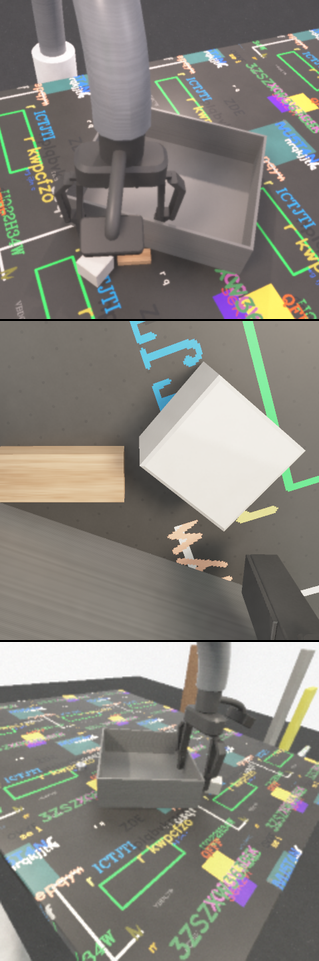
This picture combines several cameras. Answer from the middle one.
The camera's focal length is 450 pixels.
Need depth of the block at column 60, row 474 from the camera.
about 15.8 cm
In the wrist camera image, what side-to-side and up-down translation aligns the tool tip with the block at column 60, row 474?
left: 1.8 cm, up: 3.0 cm
